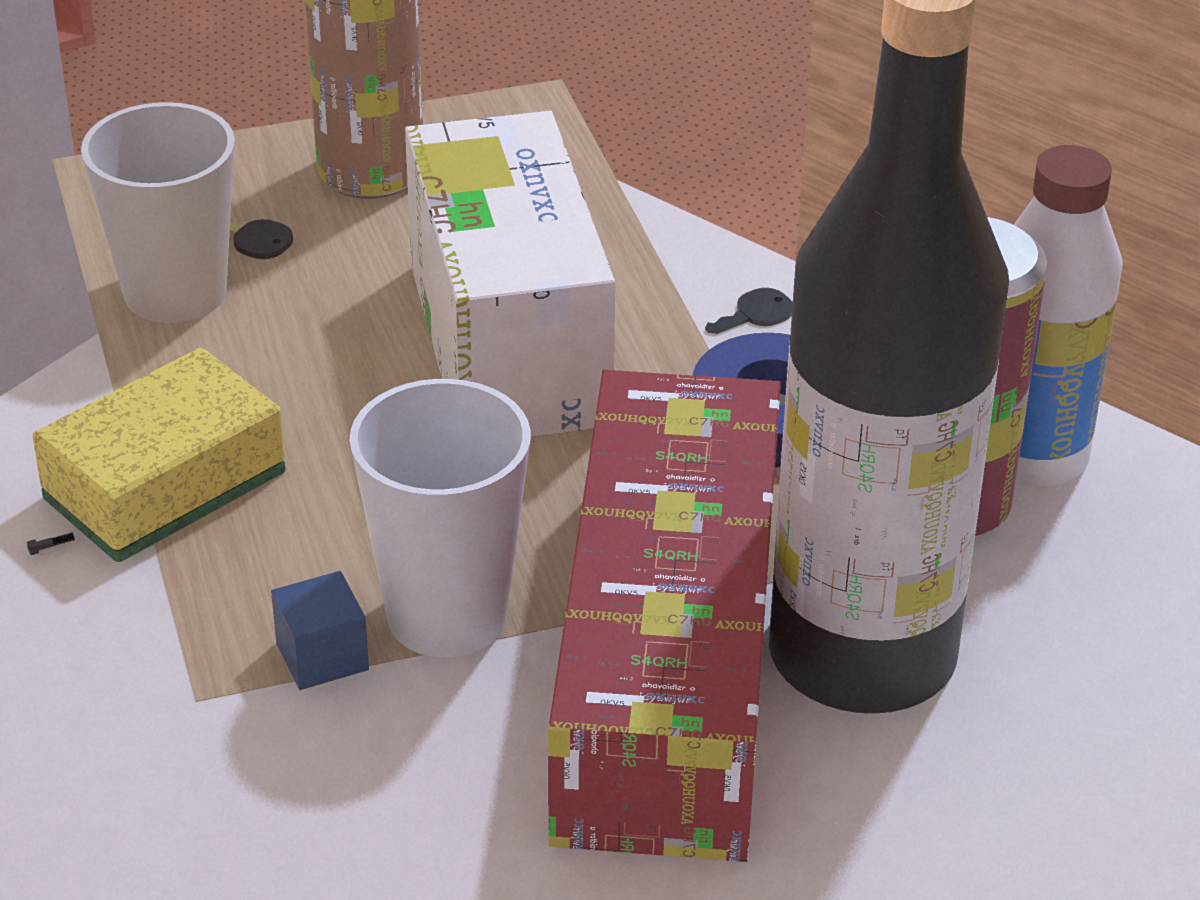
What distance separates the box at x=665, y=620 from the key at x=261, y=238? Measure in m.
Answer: That's roughly 0.38 m.
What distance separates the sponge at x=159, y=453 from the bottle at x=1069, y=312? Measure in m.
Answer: That's roughly 0.38 m.
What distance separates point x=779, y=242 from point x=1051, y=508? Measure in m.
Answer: That's roughly 1.51 m.
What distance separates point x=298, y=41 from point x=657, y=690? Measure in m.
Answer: That's roughly 2.04 m.
